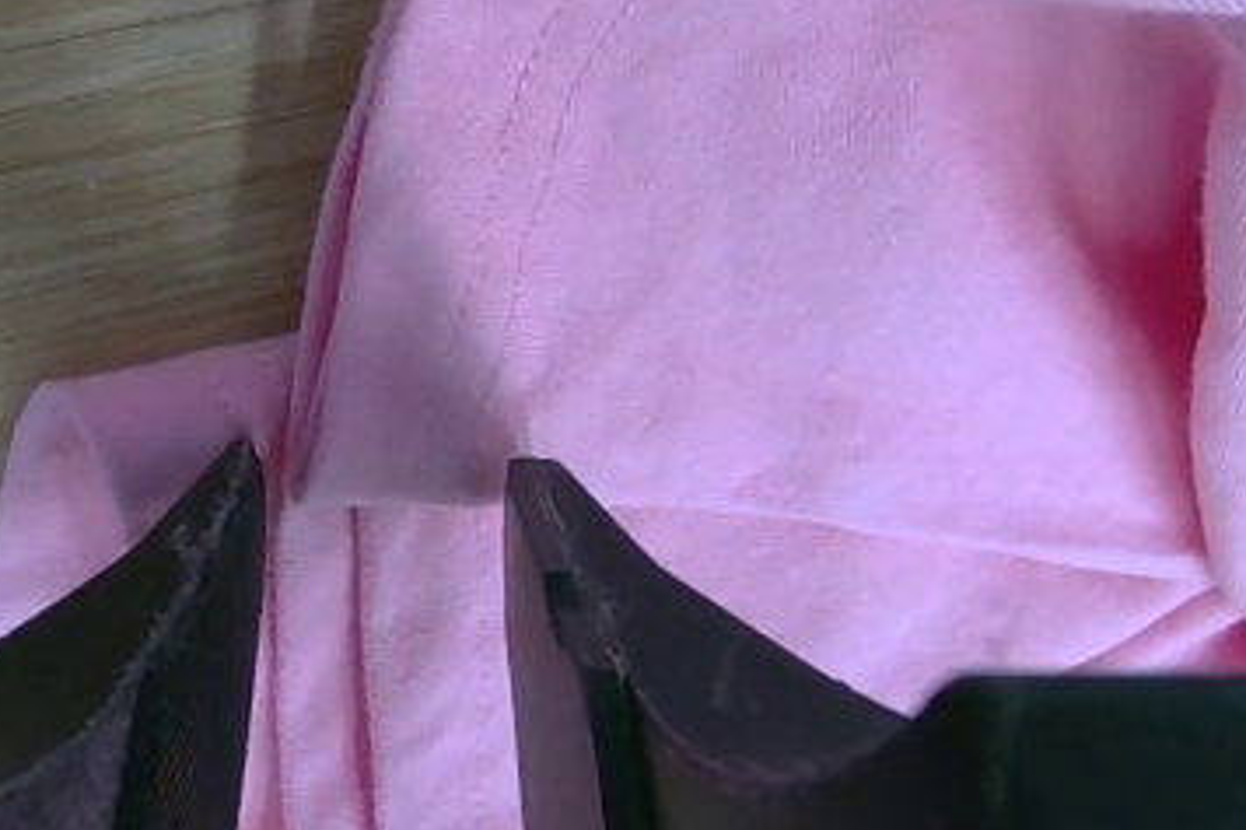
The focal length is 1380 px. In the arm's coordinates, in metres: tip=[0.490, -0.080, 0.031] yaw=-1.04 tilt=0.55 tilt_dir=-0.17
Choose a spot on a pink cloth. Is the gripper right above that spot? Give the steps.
Pink cloth: at (866, 162)
Spot straight below the gripper: (373, 450)
Error right in the image ≈ 0.065 m
Error up in the image ≈ 0.023 m
Image right, in the arm's axes = (cos(yaw), sin(yaw)) = (cos(-1.04), sin(-1.04)) = (0.506, -0.862)
Image up, in the arm's axes = (-sin(yaw), cos(yaw)) = (0.862, 0.506)
Move = error right · image right + error up · image up = 0.065 · (0.506, -0.862) + 0.023 · (0.862, 0.506) = (0.053, -0.044) m
Target = tip + move = (0.490, -0.080) + (0.053, -0.044) = (0.543, -0.124) m
Length of the move = √(0.053² + (-0.044)²) = 0.069 m
Lined up (within 0.02 m)? 0.069 ≥ 0.02, so no
